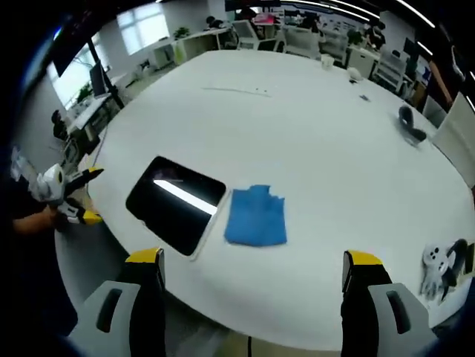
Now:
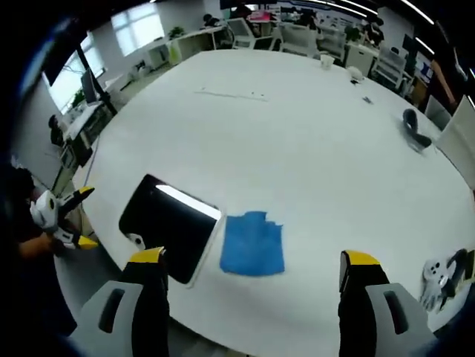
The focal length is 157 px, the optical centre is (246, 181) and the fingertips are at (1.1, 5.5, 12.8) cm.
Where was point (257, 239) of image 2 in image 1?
[261, 211]
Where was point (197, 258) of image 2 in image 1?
[202, 230]
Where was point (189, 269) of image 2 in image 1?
[193, 242]
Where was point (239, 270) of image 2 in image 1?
[243, 240]
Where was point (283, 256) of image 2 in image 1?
[286, 229]
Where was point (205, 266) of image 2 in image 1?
[210, 238]
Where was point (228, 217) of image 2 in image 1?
[234, 191]
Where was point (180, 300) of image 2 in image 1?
[182, 275]
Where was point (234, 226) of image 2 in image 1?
[239, 199]
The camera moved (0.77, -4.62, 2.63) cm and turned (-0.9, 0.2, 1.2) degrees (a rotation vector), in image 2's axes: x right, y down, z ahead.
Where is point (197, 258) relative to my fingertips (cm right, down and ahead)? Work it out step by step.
In image 1: (202, 230)
Lens distortion: too large to triangulate
Estimated depth ≈ 23.7 cm
Right of the camera ≈ -8.6 cm
Down from the camera ≈ 13.1 cm
Offset = (right, down, depth) - fingertips = (-8.6, 13.1, 23.7) - (1.1, 5.5, 12.8) = (-9.7, 7.6, 10.9) cm
Between the fingers? no
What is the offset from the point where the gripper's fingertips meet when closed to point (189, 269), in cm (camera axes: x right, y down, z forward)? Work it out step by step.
In image 1: (193, 242)
Lens distortion: too large to triangulate
Estimated depth ≈ 22.8 cm
Right of the camera ≈ -9.9 cm
Down from the camera ≈ 15.2 cm
Offset = (right, down, depth) - fingertips = (-9.9, 15.2, 22.8) - (1.1, 5.5, 12.8) = (-11.0, 9.7, 10.0) cm
Between the fingers? no
